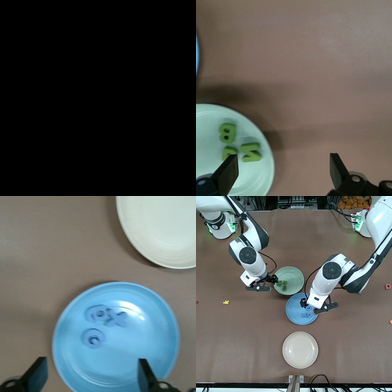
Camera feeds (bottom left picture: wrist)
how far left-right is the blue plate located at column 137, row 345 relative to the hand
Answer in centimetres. Right 6.8 centimeters
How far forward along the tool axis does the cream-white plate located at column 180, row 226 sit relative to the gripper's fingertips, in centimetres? Approx. 12.5 centimeters
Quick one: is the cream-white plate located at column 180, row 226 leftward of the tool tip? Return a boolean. False
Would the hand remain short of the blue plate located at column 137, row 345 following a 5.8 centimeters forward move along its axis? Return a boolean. True
